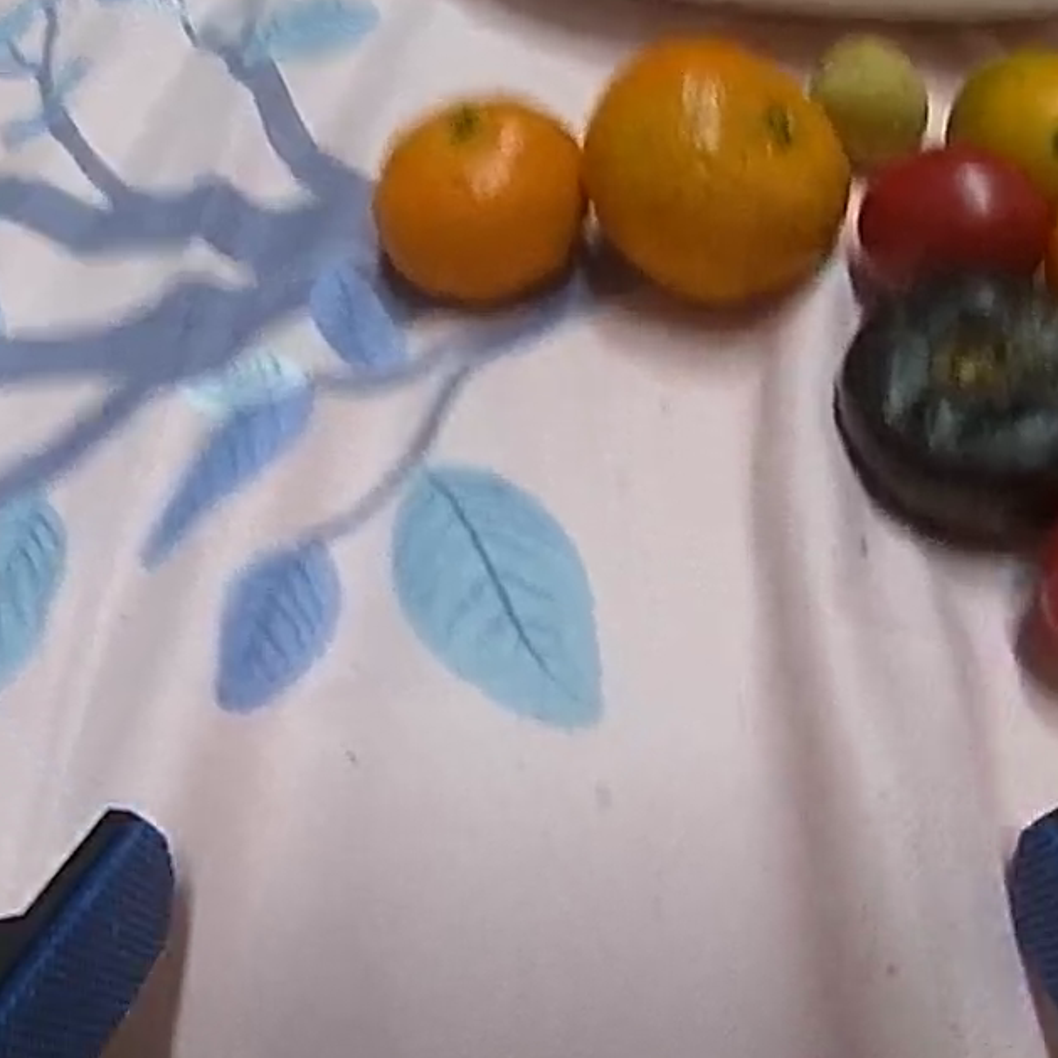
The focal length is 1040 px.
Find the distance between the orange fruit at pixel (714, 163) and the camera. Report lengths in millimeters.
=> Approx. 151 mm
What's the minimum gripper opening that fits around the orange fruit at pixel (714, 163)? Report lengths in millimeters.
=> Approx. 43 mm
